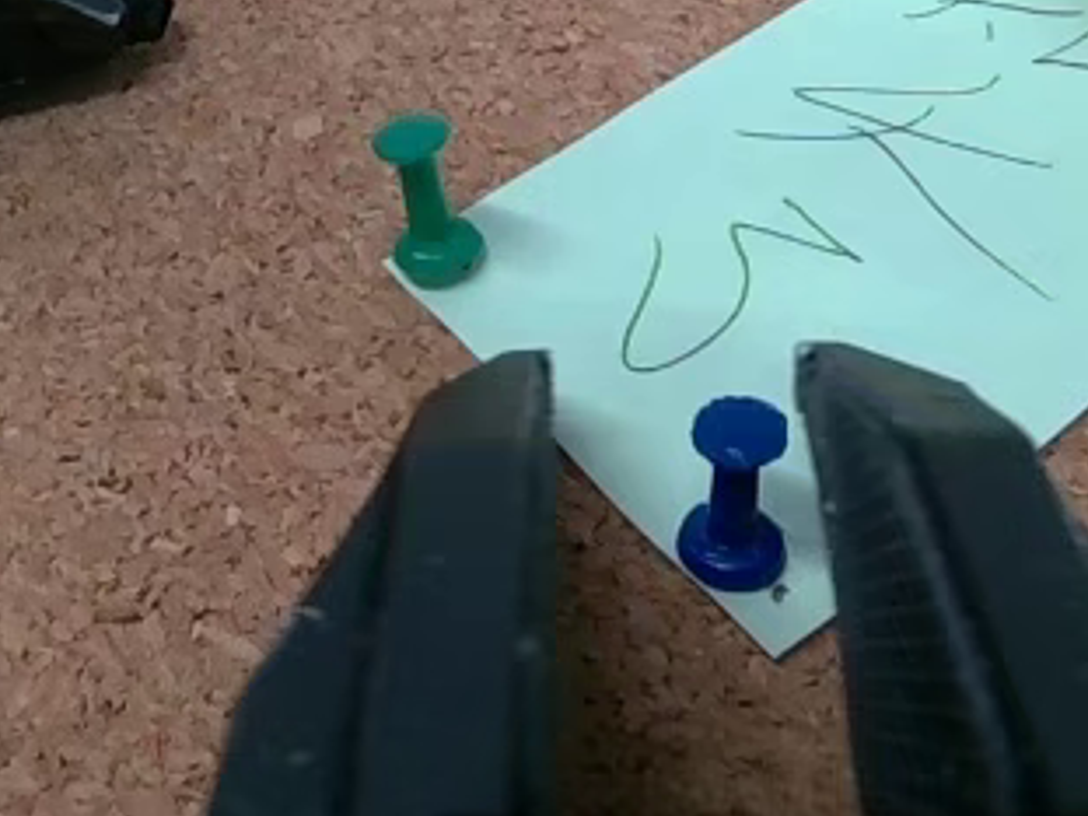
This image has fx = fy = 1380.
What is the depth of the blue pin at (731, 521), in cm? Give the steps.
True span: about 1.4 cm
Endpoints: (731, 397), (731, 590)
Span in the image = 590 - 397 = 193 px
Distance = focal length * true span / span in the image = 1380 * 1.4 / 193 = 10.0 cm
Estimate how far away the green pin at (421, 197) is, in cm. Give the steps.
True span: about 1.5 cm
Endpoints: (397, 117), (448, 284)
Span in the image = sqrt((448 - 397)^2 + (284 - 117)^2) = 175 px
Distance = focal length * true span / span in the image = 1380 * 1.5 / 175 = 11.8 cm
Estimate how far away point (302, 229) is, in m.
0.128
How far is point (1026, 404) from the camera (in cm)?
10.8
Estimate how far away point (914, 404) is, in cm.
8.6
